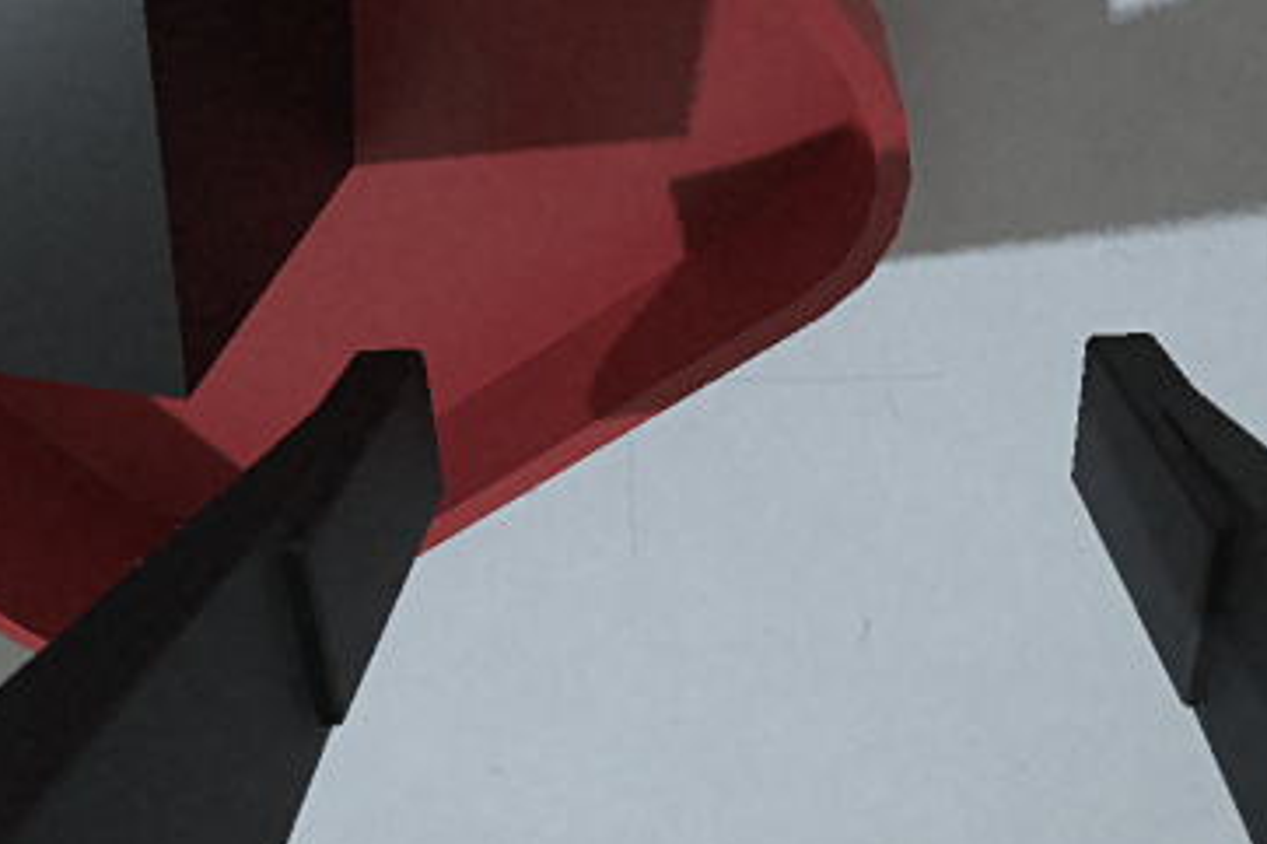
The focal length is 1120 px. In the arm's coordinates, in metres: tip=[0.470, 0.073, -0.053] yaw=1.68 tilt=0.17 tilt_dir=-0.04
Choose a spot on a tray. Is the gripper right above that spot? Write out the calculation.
Tray: at (502, 141)
Where the gripper would land: (760, 244)
Error right in the image: about -0.033 m
Error up in the image: about 0.018 m
Image right, in the arm's axes = (cos(yaw), sin(yaw)) = (cos(1.68), sin(1.68)) = (-0.109, 0.994)
Image up, in the arm's axes = (-sin(yaw), cos(yaw)) = (-0.994, -0.109)
Move = error right * image right + error up * image up = -0.033 * (-0.109, 0.994) + 0.018 * (-0.994, -0.109) = (-0.014, -0.035) m
Target = tip + move = (0.470, 0.073) + (-0.014, -0.035) = (0.456, 0.038) m
Length of the move = sqrt((-0.014)^2 + (-0.035)^2) = 0.038 m
Lined up (within 0.02 m)? 0.038 >= 0.02, so no
